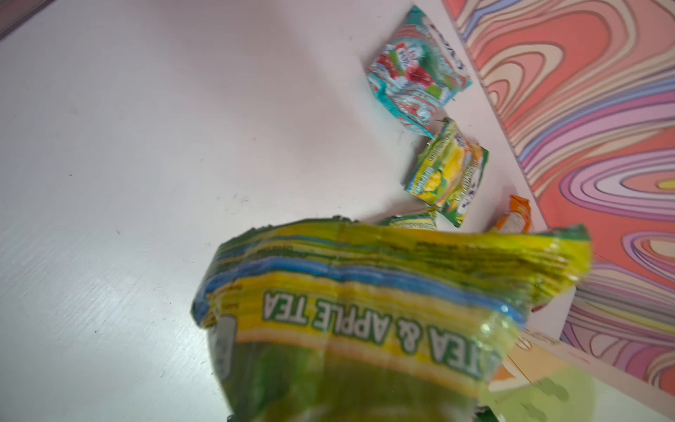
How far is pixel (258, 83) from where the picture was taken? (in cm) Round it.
around 25 cm
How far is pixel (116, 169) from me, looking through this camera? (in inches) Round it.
around 8 in
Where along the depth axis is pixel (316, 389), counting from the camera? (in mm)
around 62 mm
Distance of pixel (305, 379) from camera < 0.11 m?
yes
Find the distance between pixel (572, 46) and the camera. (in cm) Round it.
around 36 cm
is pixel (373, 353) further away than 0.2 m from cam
no
